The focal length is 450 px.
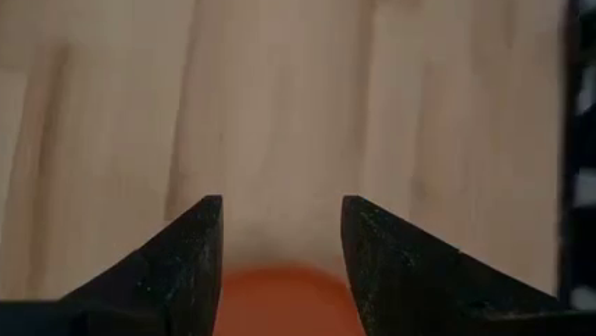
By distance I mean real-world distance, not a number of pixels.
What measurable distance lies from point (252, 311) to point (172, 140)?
12.4 cm

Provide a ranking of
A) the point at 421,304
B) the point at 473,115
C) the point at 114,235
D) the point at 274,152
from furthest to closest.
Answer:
the point at 473,115, the point at 274,152, the point at 114,235, the point at 421,304

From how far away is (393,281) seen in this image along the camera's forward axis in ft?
0.27

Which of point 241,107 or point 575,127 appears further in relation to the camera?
point 575,127

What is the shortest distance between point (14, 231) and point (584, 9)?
51.2 centimetres

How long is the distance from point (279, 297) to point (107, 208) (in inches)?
5.02

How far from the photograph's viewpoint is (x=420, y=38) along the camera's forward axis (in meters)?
0.37

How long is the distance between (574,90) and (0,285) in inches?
19.07

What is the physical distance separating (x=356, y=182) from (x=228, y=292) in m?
0.12

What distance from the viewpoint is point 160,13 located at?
285 millimetres

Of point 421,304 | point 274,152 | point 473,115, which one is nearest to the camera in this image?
point 421,304

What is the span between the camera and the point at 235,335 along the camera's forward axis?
11.63 inches

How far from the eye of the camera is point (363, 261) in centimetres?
9.5

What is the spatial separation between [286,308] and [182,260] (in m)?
0.25

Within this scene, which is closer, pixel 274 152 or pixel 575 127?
pixel 274 152

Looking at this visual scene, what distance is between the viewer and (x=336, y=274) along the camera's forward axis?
1.097ft

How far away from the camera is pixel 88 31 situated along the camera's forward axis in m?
0.27

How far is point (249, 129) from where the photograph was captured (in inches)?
12.18

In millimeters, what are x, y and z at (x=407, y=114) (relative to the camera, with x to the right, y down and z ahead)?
(85, -42, 363)

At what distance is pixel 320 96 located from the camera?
33.2cm

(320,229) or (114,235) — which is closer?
(114,235)

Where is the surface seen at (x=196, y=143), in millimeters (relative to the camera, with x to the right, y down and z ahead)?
(-68, -16, 294)

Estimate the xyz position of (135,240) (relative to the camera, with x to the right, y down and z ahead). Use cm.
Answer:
(-10.3, 4.6, 27.8)
